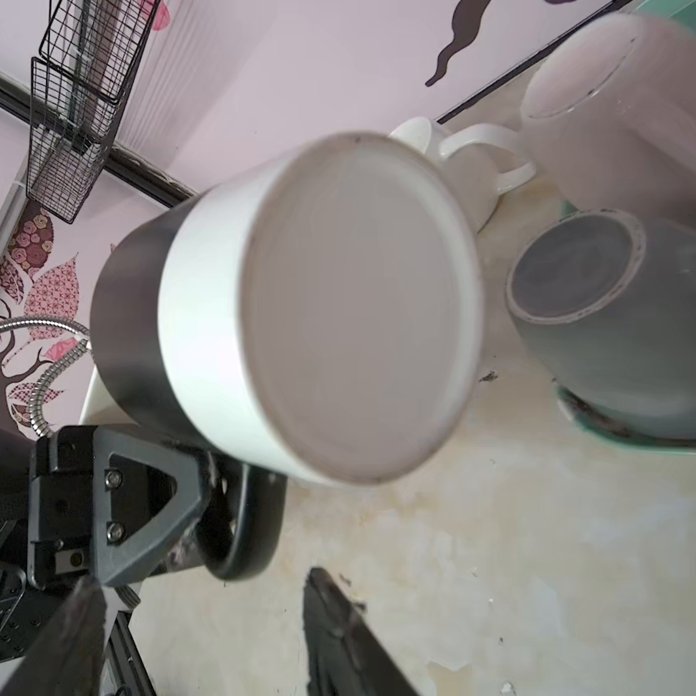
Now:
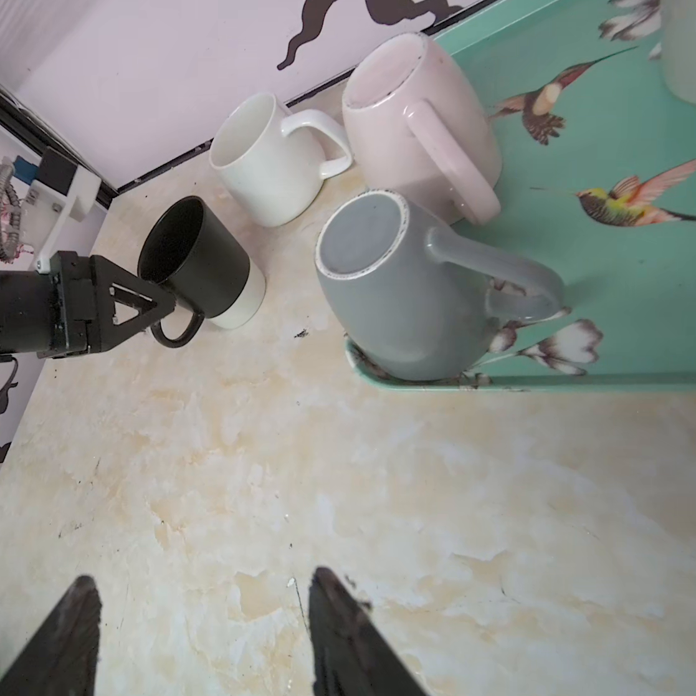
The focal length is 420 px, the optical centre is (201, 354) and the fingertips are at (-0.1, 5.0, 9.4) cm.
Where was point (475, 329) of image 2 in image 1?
out of view
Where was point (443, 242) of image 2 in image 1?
out of view
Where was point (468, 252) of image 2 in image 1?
out of view
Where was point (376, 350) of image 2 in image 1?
[607, 401]
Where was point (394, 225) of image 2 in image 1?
[623, 254]
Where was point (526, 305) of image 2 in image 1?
out of view
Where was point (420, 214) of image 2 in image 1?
[662, 232]
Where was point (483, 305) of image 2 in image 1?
out of view
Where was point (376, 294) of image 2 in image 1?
[604, 337]
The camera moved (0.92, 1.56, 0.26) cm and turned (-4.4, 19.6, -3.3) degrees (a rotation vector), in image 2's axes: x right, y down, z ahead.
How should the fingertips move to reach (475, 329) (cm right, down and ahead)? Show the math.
Same point in image 1: out of view, so can't triangulate
Depth ~ 23.7 cm
Right of the camera = (x - centre x) * depth / focal length = (475 - 201) * 23.7 / 420 = 15.5 cm
Down from the camera = (y - centre y) * depth / focal length = (329 - 354) * 23.7 / 420 = -1.4 cm
From the fingertips = (right, down, depth) - fingertips = (15.5, -1.4, 23.7) - (-0.1, 5.0, 9.4) = (15.6, -6.4, 14.3) cm
Between the fingers? no
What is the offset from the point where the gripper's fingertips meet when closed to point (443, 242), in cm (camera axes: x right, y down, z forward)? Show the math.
Same point in image 1: out of view, so can't triangulate
Depth ~ 20.3 cm
Right of the camera ~ 11.8 cm
Down from the camera ~ -5.1 cm
From the fingertips = (right, down, depth) - fingertips = (11.8, -5.1, 20.3) - (-0.1, 5.0, 9.4) = (11.9, -10.1, 10.9) cm
Between the fingers? no
